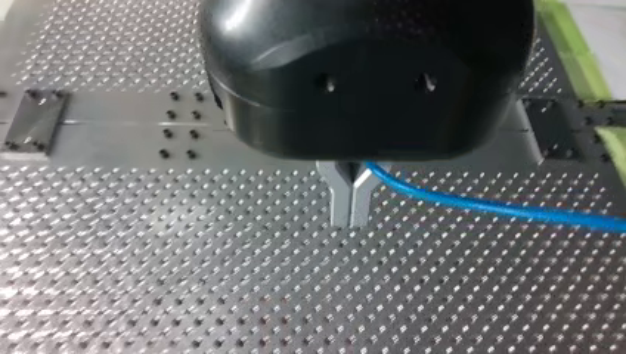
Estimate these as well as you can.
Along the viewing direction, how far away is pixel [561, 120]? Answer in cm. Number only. 58
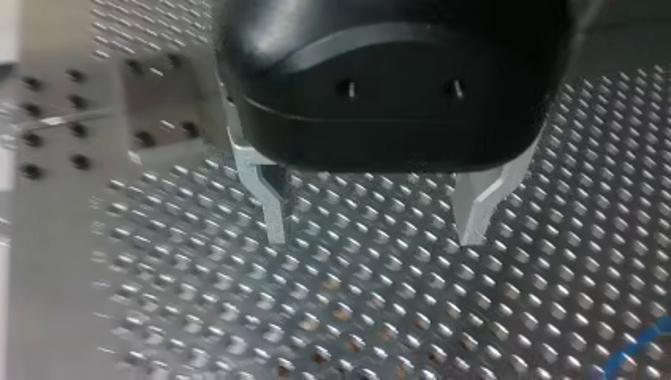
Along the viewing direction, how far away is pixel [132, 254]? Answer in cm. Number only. 28
